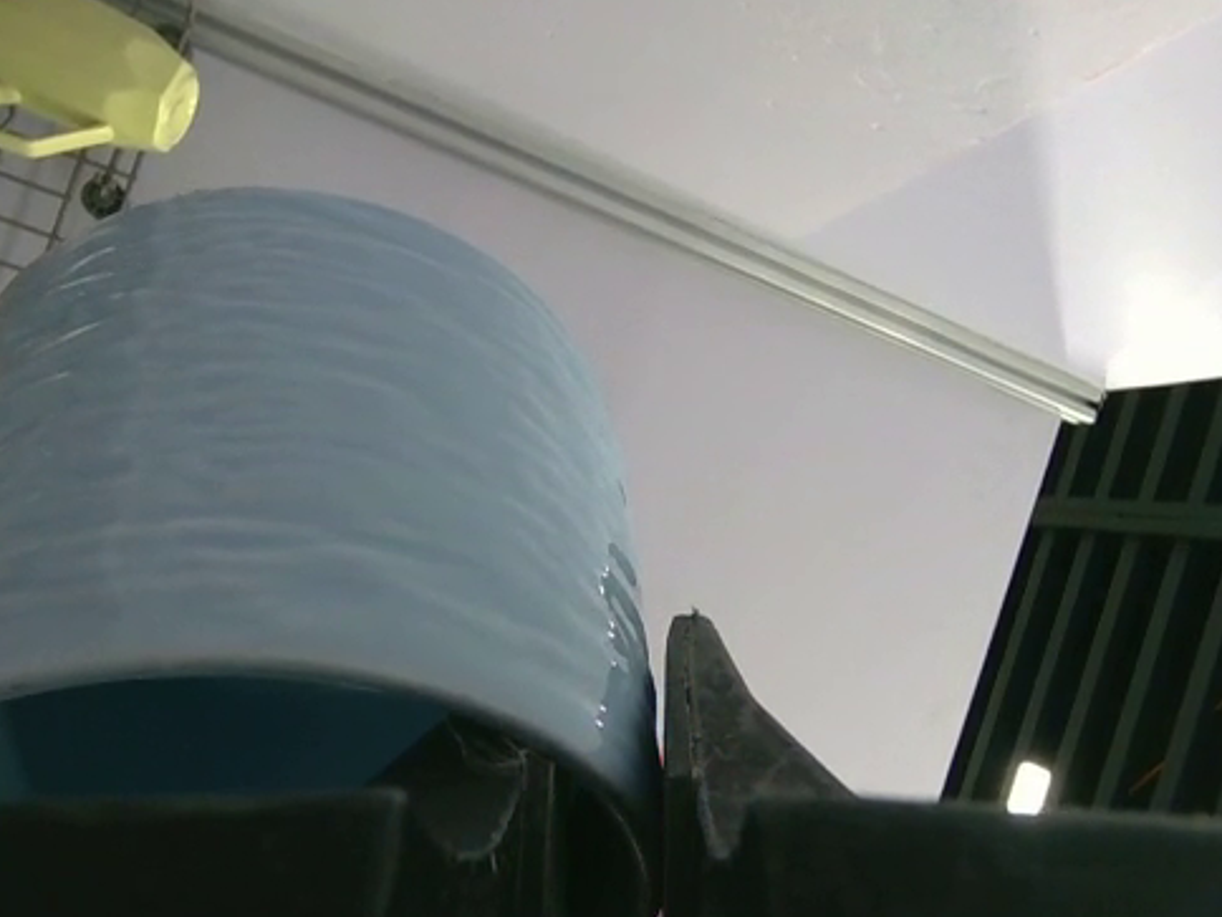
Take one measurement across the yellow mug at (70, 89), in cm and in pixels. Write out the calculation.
Actual size ~ 10.3 cm
Edge pixels: (39, 157), (109, 6)
Size in pixels = sqrt((109 - 39)**2 + (157 - 6)**2) = 166 px
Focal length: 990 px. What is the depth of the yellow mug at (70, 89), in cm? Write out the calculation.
Depth = focal length * actual size / size in pixels = 990 * 10.3 / 166 = 61.4 cm
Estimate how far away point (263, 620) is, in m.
0.080
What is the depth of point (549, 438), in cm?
11.6
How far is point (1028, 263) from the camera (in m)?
0.723
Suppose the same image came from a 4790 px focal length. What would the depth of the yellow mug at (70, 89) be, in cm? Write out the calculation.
Depth = focal length * actual size / size in pixels = 4790 * 10.3 / 166 = 297.2 cm
